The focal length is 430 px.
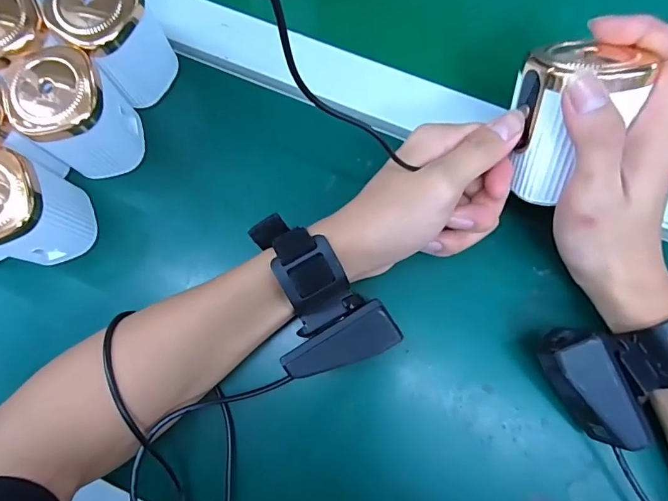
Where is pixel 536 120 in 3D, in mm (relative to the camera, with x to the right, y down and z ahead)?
(105, -68, 241)

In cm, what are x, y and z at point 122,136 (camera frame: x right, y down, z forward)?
(-14.8, -7.9, 28.7)

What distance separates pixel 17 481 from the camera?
0.193 meters

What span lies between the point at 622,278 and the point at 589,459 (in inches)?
4.87

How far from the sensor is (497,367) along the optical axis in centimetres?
29.0

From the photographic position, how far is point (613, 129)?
0.211m

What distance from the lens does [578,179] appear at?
22.5cm

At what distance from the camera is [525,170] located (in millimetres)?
258

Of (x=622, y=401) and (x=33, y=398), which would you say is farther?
(x=622, y=401)

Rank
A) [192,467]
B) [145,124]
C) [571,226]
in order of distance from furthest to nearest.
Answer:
1. [145,124]
2. [192,467]
3. [571,226]

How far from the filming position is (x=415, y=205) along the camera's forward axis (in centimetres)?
22.9

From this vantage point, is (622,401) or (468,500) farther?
(468,500)

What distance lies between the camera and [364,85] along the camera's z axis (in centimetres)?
30.5

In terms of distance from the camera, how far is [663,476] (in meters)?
0.275

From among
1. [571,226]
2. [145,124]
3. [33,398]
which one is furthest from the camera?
[145,124]

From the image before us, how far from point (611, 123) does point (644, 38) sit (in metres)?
0.056

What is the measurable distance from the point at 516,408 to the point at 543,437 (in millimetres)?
22

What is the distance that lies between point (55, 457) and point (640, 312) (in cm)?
32.0

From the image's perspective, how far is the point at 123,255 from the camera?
1.006ft

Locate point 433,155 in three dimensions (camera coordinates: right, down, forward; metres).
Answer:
(0.052, -0.050, 0.239)

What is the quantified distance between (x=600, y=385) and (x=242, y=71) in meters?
0.307

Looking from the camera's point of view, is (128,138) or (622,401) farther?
(128,138)
